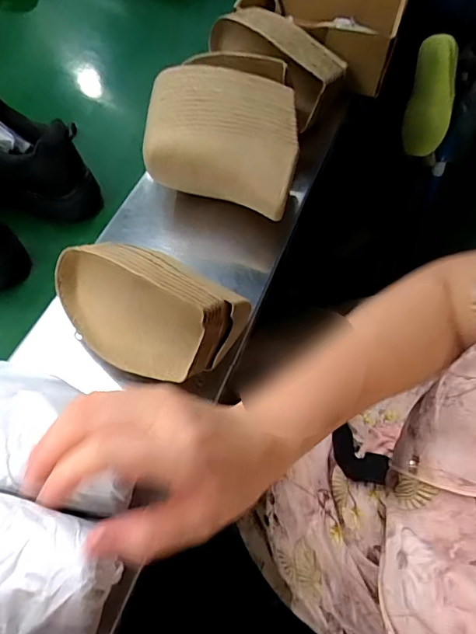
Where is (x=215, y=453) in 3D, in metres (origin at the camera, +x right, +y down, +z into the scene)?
(-0.011, 0.068, 0.228)

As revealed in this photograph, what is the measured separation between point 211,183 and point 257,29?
25.9 centimetres

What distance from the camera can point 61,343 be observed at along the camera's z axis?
20.93 inches

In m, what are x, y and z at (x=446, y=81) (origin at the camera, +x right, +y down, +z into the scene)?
(0.519, -0.585, 1.133)

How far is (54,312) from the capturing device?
53.5 cm

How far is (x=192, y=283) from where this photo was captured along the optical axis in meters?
0.454

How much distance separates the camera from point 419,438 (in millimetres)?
366

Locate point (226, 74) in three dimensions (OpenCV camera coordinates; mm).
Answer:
(-15, -319, 599)

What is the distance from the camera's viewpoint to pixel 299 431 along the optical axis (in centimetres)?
33.0

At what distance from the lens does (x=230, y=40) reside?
648mm

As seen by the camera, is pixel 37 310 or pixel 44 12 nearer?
pixel 37 310

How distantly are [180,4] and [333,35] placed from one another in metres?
0.488

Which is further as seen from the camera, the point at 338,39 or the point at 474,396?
the point at 338,39

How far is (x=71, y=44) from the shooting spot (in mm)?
1156

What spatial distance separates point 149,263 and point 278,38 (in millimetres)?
399

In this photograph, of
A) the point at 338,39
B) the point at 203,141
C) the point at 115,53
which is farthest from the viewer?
the point at 115,53

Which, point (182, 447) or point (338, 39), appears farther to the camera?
point (338, 39)

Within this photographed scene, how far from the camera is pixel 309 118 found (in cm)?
71.6

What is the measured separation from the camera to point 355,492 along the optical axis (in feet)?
1.692

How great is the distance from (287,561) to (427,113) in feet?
3.627

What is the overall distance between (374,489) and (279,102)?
49.0 cm

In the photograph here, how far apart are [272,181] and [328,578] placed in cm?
46.1

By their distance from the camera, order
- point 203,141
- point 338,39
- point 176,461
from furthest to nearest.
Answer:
point 338,39
point 203,141
point 176,461
